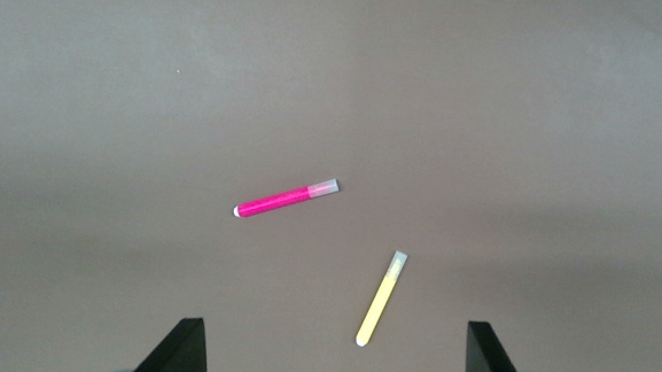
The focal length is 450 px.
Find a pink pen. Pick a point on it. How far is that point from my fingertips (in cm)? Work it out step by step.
Where the fingertips would meet: pixel (340, 331), depth ≈ 16.4 cm
Pink pen: pixel (250, 208), depth ≈ 55.3 cm
Ahead = object depth − fingertip depth = 55.3 − 16.4 = 38.9 cm
Right of the fingertips ≈ -13.8 cm
Down from the fingertips ≈ -1.1 cm
Distance = √(ahead² + right² + down²) = √(38.9² + (-13.8)² + (-1.1)²) = 41.3 cm
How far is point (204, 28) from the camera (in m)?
0.53
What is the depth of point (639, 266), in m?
0.55
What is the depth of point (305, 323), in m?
0.57
